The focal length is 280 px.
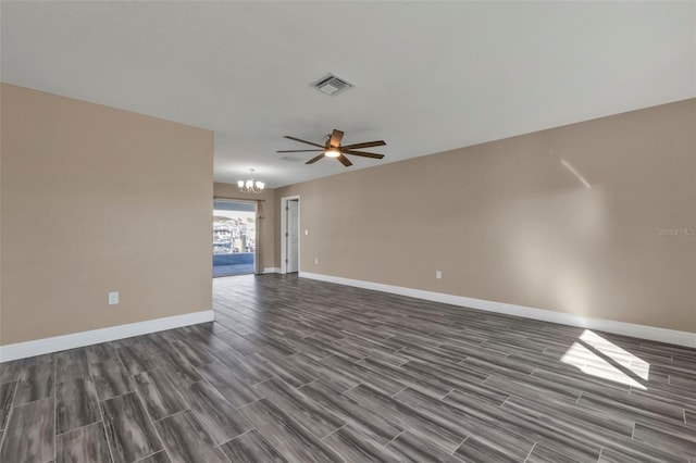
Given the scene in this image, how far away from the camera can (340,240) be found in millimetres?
6734

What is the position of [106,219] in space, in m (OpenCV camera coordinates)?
(-2.71, -0.14, 3.13)

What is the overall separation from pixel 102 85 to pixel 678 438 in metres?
5.13

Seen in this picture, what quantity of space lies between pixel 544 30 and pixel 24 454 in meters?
4.14

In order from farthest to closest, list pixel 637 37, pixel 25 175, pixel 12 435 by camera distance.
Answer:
pixel 25 175, pixel 637 37, pixel 12 435

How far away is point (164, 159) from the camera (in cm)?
352

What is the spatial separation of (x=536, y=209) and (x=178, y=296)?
4964mm

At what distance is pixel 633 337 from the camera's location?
3184 mm

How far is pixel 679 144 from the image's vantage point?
118 inches

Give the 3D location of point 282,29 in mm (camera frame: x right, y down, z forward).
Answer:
(-466, -1428, 1979)

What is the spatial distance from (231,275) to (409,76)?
7393 millimetres

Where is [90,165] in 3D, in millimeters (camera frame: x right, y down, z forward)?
(-2810, -719, 3053)

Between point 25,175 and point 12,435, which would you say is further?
point 25,175

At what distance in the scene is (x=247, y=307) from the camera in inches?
180

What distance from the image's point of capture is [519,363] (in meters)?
2.56

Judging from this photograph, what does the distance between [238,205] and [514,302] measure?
1138cm

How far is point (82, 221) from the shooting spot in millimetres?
2994

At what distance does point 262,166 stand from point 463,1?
4888mm

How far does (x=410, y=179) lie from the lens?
212 inches

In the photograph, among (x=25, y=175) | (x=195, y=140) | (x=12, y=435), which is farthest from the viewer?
(x=195, y=140)

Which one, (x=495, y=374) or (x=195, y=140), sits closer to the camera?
(x=495, y=374)

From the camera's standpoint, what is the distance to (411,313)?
420 centimetres

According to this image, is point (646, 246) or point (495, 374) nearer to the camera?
point (495, 374)
